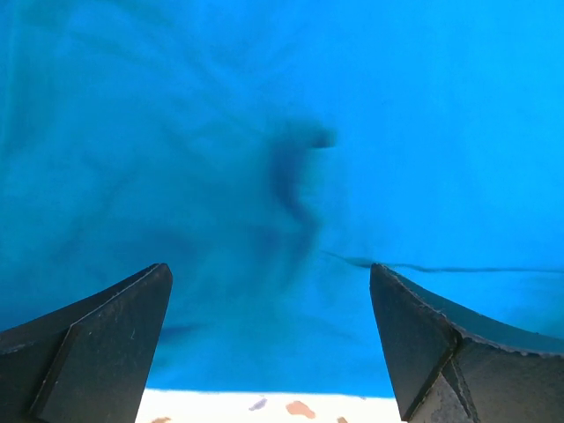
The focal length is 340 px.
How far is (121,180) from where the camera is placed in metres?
0.169

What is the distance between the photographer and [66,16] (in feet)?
0.483

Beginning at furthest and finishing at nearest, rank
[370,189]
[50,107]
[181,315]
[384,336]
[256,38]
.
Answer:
[370,189], [181,315], [256,38], [50,107], [384,336]

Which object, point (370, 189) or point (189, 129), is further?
point (370, 189)

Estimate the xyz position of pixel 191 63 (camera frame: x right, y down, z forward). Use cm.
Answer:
(-4.7, -7.4, 16.7)

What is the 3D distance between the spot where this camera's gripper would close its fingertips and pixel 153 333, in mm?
51

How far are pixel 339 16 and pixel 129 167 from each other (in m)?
0.137

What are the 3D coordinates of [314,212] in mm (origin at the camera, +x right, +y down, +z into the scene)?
(16, -1, 206)

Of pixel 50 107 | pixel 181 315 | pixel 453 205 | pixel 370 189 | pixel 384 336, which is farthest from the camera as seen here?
pixel 453 205

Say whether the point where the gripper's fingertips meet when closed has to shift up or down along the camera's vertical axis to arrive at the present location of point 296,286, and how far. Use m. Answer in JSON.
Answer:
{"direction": "down", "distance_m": 0.021}

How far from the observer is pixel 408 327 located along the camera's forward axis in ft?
0.339

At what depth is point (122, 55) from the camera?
0.515 feet

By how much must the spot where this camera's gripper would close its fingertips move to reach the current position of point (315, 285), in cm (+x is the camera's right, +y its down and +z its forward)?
(2.5, 2.0, 7.0)

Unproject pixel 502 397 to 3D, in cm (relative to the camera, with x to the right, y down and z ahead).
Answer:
(3.8, 3.2, 6.0)

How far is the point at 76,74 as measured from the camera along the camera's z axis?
0.153 m

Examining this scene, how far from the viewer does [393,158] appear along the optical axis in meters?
0.215

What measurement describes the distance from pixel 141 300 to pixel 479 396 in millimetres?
101

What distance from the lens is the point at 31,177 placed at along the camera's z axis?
15.7 cm

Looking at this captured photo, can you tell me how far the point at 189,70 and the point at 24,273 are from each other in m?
0.127

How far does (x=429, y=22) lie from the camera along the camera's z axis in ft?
0.662

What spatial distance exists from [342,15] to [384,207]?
0.115 metres

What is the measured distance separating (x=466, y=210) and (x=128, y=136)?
0.222 metres

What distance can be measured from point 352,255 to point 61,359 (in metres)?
0.173

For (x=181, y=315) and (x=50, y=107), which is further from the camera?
(x=181, y=315)

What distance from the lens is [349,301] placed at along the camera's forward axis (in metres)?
0.229

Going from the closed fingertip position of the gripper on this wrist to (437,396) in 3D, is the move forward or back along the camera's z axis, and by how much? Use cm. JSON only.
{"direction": "back", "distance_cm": 6.4}

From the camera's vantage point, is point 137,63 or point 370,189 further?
point 370,189
